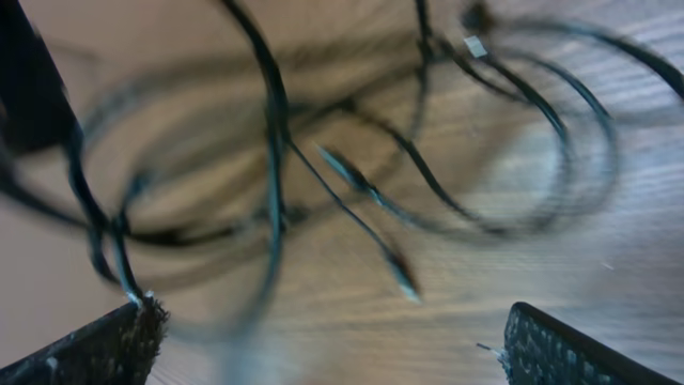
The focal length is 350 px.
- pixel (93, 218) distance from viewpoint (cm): 86.9
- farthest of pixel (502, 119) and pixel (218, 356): pixel (218, 356)
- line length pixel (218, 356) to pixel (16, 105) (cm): 45.3
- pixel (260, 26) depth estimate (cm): 43.0
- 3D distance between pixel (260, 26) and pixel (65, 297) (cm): 79.6
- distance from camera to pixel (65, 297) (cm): 80.0
